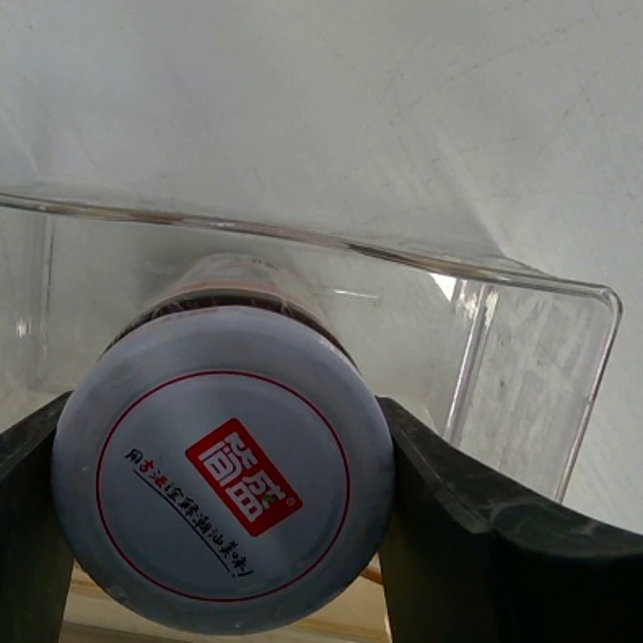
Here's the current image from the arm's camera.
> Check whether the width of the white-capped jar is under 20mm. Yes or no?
no
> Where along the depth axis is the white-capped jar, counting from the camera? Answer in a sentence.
The image puts the white-capped jar at a depth of 104mm.
